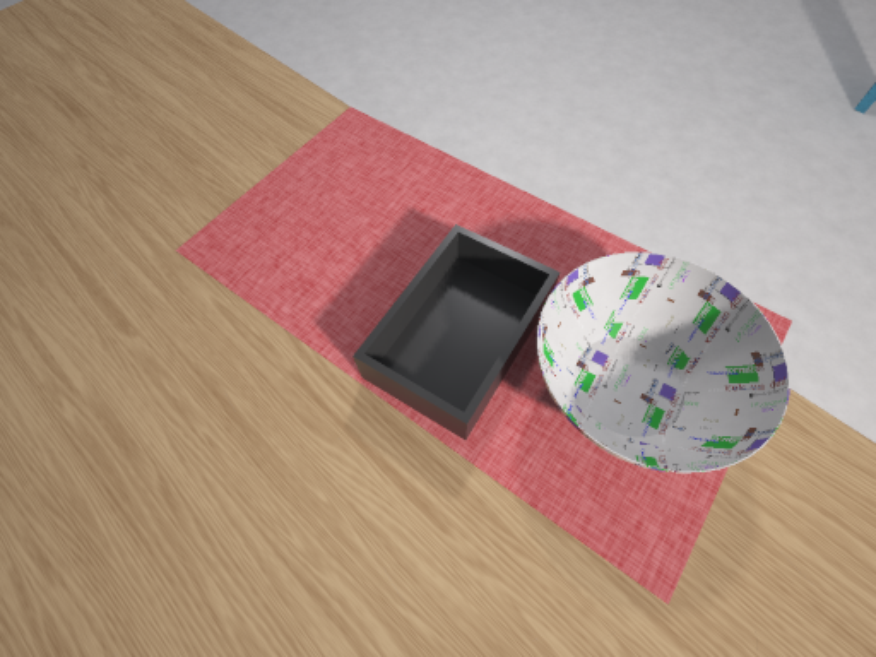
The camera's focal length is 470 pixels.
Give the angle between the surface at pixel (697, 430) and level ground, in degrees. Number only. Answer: 51
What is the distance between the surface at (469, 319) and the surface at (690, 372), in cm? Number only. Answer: 23.1
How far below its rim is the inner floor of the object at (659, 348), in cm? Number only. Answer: 8.1
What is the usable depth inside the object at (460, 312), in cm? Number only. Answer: 4.7
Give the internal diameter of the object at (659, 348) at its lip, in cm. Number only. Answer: 20.7
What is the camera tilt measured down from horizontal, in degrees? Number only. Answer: 61
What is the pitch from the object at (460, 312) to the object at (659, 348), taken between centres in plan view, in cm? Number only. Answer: 18.0
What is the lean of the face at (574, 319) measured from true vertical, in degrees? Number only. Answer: 36
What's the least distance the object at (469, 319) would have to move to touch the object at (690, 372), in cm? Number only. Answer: 1.8
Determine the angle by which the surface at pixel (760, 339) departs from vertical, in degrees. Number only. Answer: 18
